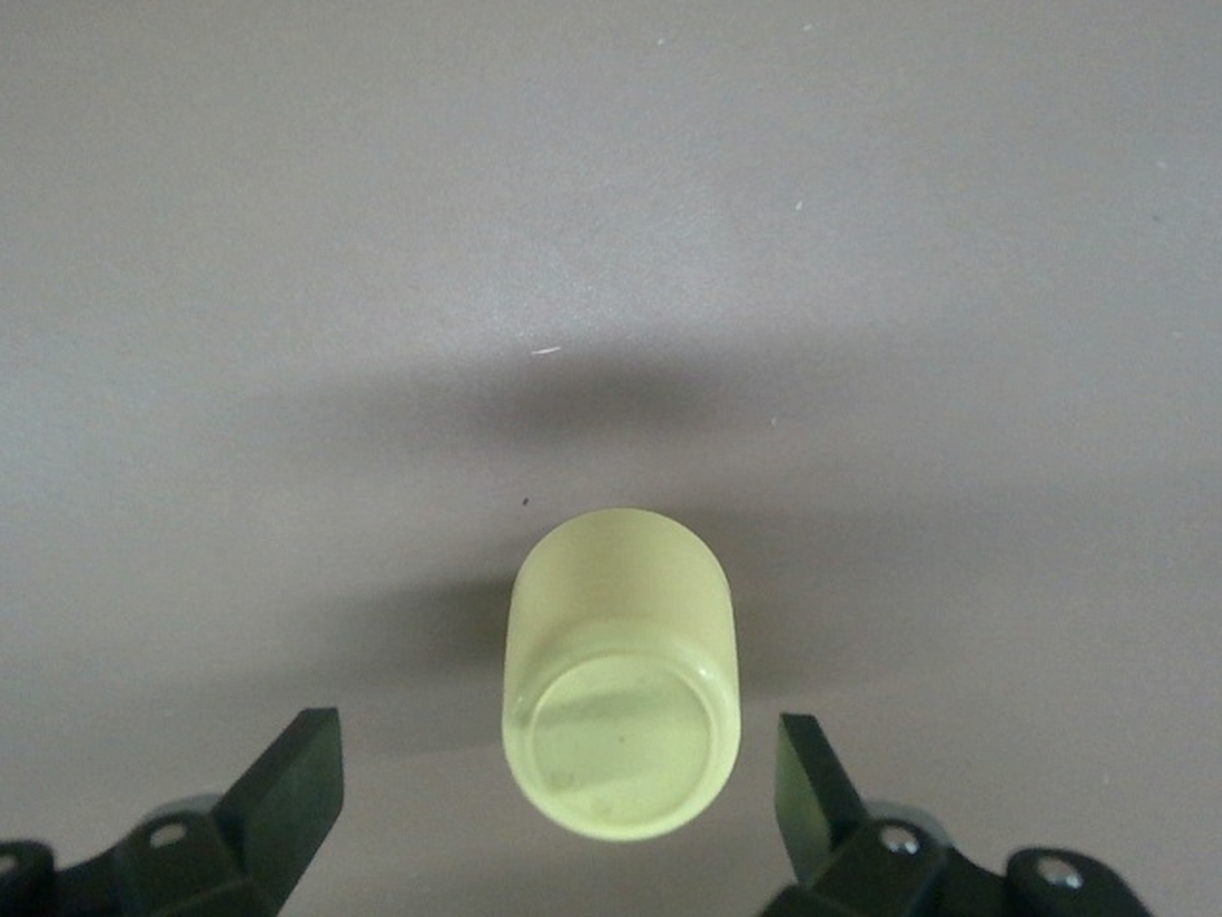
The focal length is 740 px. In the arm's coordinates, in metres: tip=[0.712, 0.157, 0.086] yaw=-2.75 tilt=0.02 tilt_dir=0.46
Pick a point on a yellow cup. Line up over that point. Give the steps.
Yellow cup: at (619, 675)
Spot straight below the gripper: (568, 723)
Gap right in the picture ~ 0.013 m
Gap up in the picture ~ 0.012 m
Picture right, in the arm's axes = (cos(yaw), sin(yaw)) = (cos(-2.75), sin(-2.75)) = (-0.924, -0.382)
Picture up, in the arm's axes = (-sin(yaw), cos(yaw)) = (0.382, -0.924)
Move = gap right * picture right + gap up * picture up = 0.013 * (-0.924, -0.382) + 0.012 * (0.382, -0.924) = (-0.007, -0.016) m
New position = tip + move = (0.712, 0.157) + (-0.007, -0.016) = (0.705, 0.141) m
Distance to move = sqrt((-0.007)**2 + (-0.016)**2) = 0.017 m
Lined up before moving (within 0.02 m)? 0.017 < 0.02, so yes
